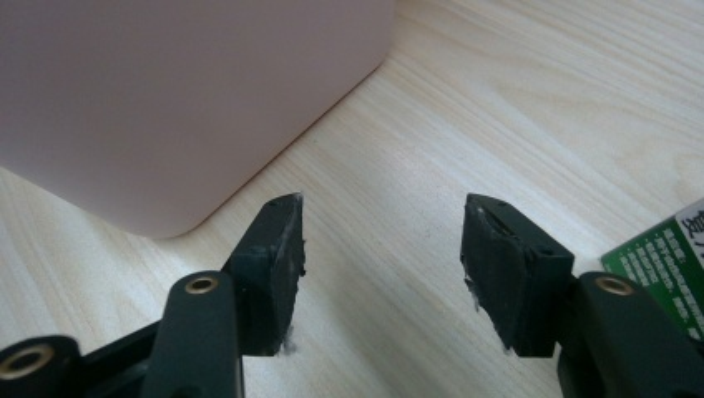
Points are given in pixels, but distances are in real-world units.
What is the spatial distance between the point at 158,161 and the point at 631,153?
0.177 m

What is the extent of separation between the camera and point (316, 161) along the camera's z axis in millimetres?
155

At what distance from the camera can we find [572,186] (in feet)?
0.463

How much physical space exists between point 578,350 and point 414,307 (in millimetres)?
66

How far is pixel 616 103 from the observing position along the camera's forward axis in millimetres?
157

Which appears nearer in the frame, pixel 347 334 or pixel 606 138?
pixel 347 334

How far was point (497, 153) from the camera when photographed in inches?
5.92

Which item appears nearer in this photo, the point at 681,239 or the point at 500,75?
the point at 681,239

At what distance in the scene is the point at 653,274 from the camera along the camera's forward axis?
10.9 centimetres

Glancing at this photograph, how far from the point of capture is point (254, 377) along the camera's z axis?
119 mm

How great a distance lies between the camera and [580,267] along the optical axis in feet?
0.418

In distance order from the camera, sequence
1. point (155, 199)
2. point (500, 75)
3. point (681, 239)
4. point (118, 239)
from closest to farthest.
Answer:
point (681, 239), point (155, 199), point (118, 239), point (500, 75)

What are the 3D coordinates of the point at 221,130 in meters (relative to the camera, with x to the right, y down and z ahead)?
(-0.044, -0.023, 0.121)

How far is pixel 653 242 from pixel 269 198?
0.132 m

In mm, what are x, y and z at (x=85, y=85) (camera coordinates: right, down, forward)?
(-61, -26, 82)

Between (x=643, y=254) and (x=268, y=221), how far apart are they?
11.5 centimetres

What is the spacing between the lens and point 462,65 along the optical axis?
173mm
